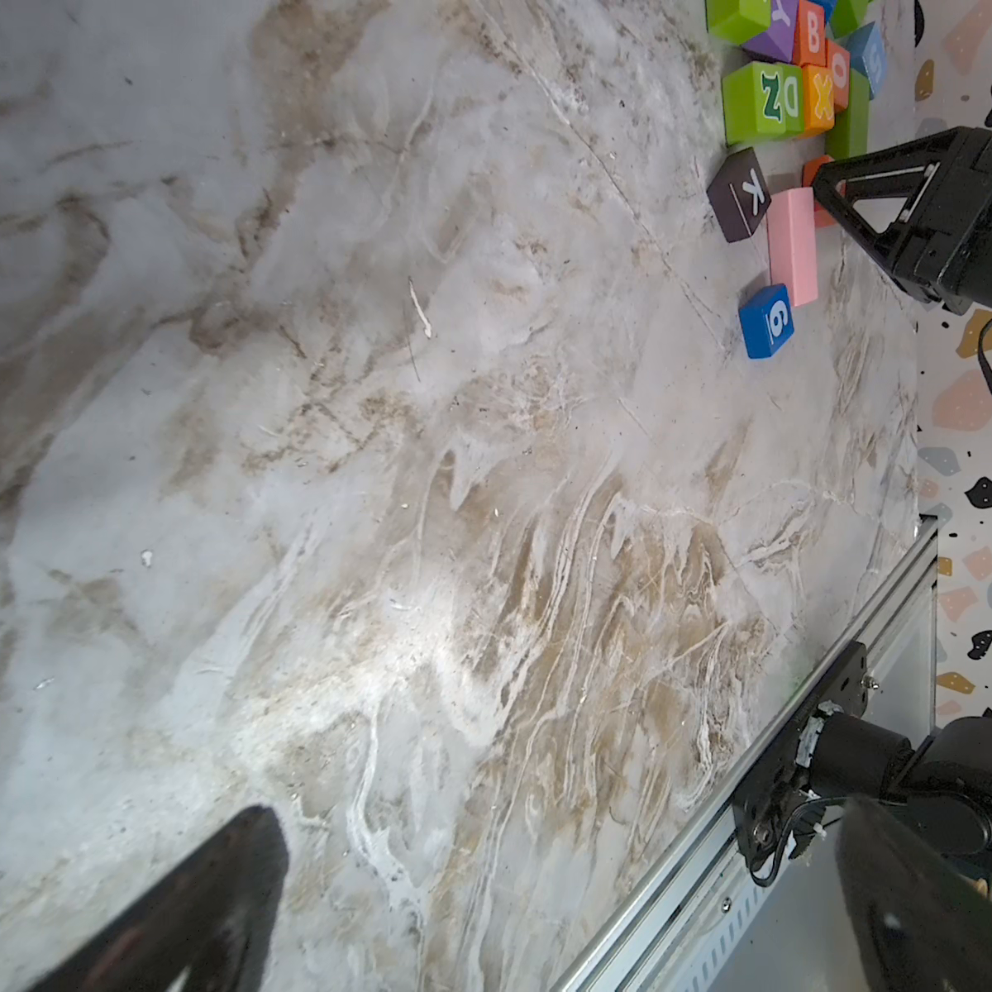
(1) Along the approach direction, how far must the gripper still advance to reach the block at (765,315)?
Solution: 261mm along the approach axis.
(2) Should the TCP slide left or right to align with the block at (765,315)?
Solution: From what I can see, right.
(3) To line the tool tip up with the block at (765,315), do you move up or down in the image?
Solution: Nudge it up.
